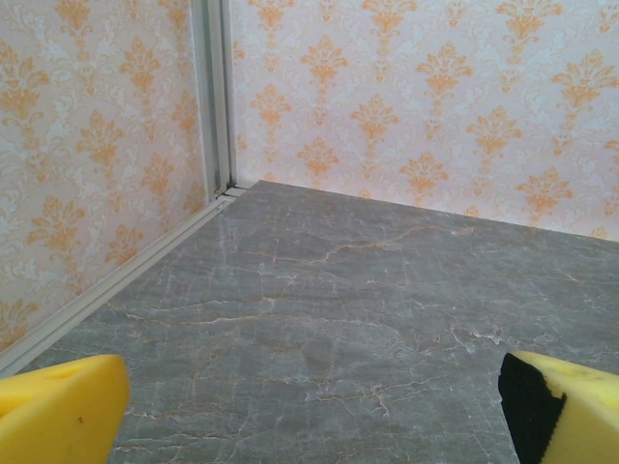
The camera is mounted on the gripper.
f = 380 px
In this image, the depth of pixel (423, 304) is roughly 31.7 centimeters.
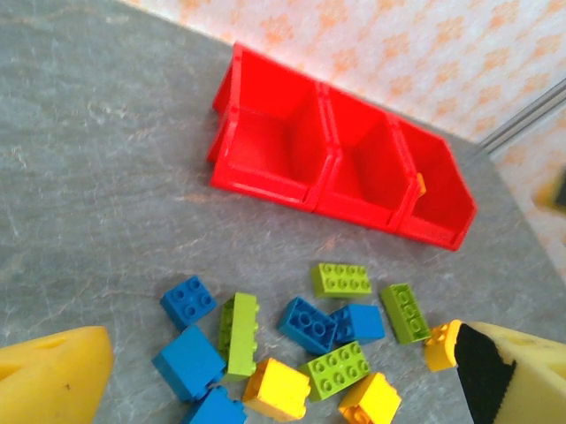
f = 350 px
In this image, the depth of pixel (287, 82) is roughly 44.5 centimeters.
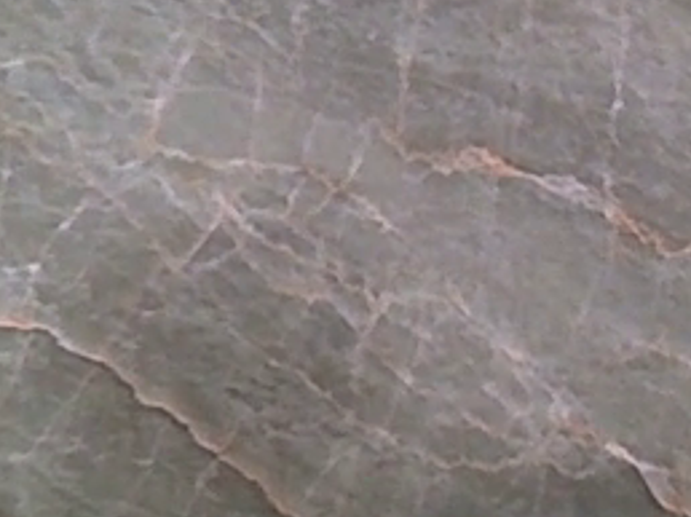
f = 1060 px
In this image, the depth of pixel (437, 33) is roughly 10.6 centimeters.
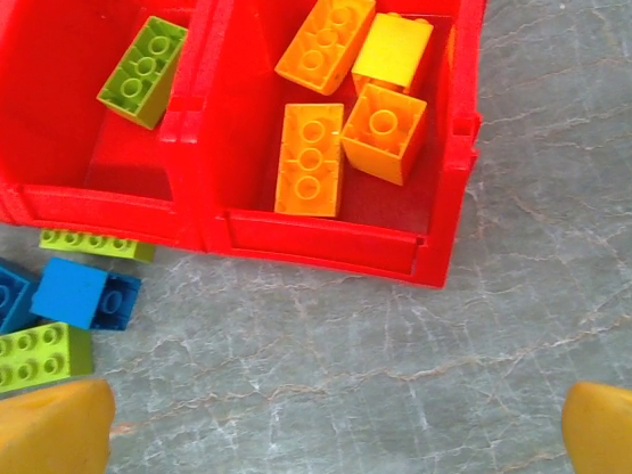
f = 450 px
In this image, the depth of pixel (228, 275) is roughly 26.0 centimeters.
